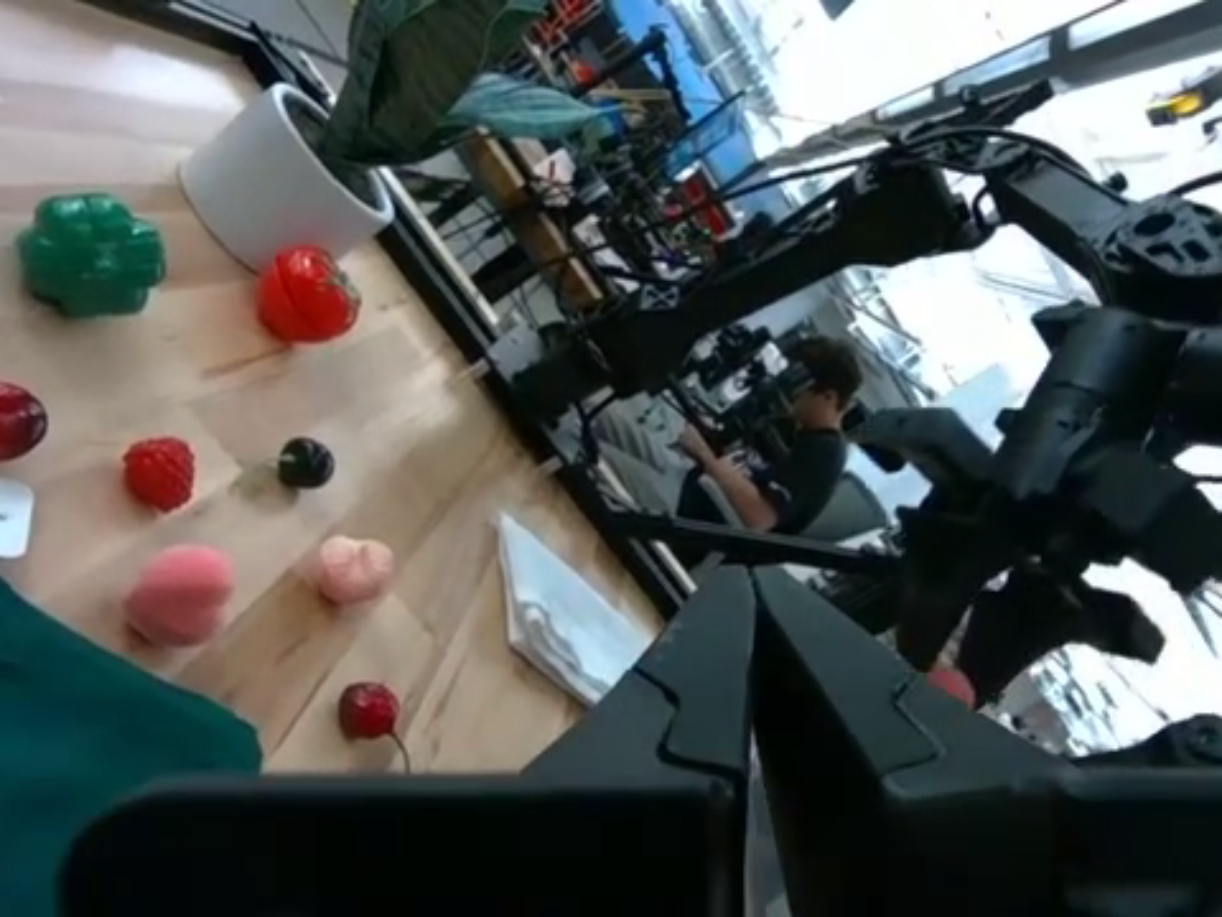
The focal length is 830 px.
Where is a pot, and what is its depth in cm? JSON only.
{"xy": [271, 202], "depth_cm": 46.3}
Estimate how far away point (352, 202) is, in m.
0.477
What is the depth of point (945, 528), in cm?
40.9
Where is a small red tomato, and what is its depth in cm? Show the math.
Location: (306, 291)
Edge pixels: (258, 295), (357, 295)
Apparent span = 357 - 258 = 99 px
Actual span ≈ 5.2 cm
Depth = focal length × actual span / apparent span = 830 × 5.2 / 99 = 43.6 cm
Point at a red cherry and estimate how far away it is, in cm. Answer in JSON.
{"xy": [1, 416], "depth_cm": 25.3}
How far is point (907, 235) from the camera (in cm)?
63.5
